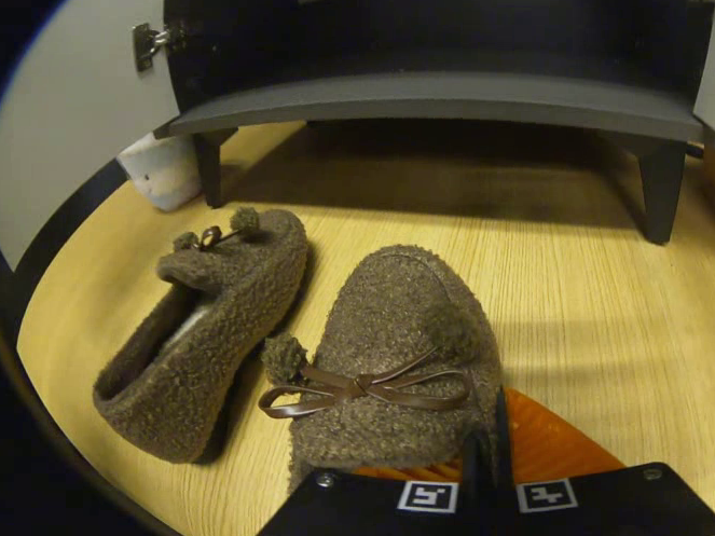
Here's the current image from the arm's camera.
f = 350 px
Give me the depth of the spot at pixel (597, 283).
About 7.8 in from the camera.
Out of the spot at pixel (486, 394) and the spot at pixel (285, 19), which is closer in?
The spot at pixel (486, 394) is closer to the camera.
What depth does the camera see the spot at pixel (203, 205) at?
Approximately 15.4 in.
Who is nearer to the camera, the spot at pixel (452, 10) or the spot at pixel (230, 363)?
The spot at pixel (230, 363) is closest.
